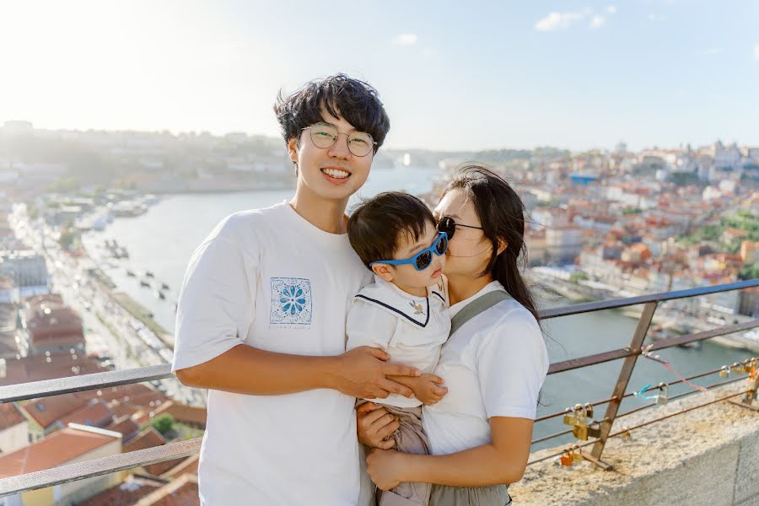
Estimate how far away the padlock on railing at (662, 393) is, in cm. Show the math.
Endpoints: (665, 383), (660, 405)
True size ≈ 7.8 cm
Apparent size = √((665 − 660)² + (405 − 383)²) = 23 px
Focal length ≈ 570 px
Depth = focal length × true size / apparent size = 570 × 7.8 / 23 = 193.3 cm
